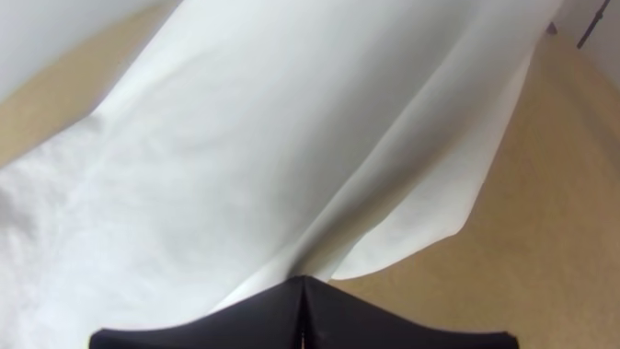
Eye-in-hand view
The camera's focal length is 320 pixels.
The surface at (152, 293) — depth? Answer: 168 millimetres
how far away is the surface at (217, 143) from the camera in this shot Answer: 224 millimetres
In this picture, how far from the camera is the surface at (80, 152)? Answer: 216 millimetres
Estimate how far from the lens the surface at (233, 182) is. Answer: 209 millimetres
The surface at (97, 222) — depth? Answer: 188 millimetres
